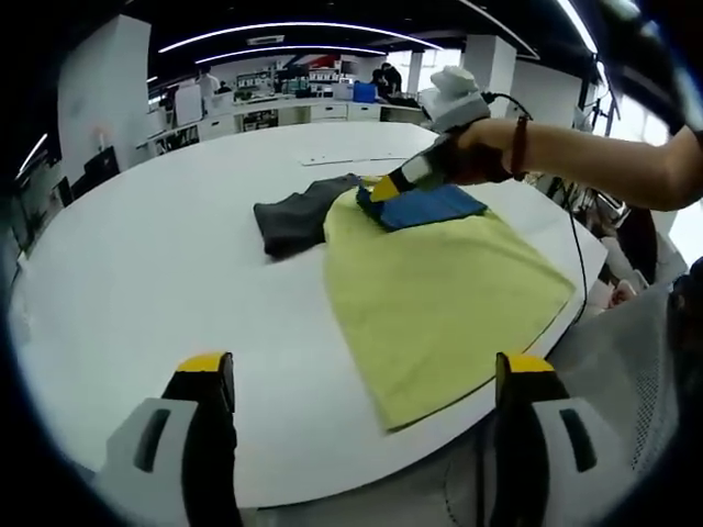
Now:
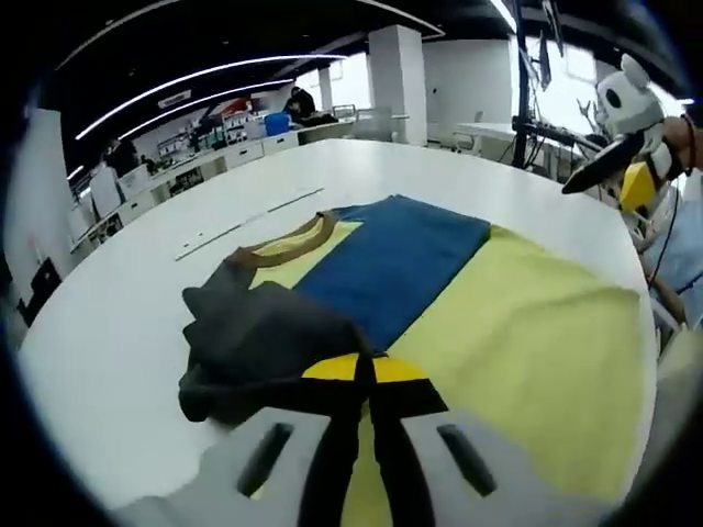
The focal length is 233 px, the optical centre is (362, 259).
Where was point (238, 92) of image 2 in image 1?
[330, 50]
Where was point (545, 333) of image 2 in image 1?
[495, 249]
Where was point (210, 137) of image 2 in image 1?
[292, 83]
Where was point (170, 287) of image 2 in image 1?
[305, 178]
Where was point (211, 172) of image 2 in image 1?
[291, 117]
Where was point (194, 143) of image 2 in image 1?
[276, 84]
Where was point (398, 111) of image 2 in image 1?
hidden
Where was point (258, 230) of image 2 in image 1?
[364, 168]
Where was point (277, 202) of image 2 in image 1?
[375, 157]
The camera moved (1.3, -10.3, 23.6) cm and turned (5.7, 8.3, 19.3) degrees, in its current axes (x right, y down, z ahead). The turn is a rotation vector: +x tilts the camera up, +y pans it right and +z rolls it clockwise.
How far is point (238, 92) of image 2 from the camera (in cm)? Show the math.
Same point in image 1: (330, 50)
Lens distortion: too large to triangulate
Depth by eye ~ 435.4 cm
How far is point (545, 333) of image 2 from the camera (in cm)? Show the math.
Same point in image 1: (495, 249)
Lens distortion: too large to triangulate
Depth by eye ~ 13.2 cm
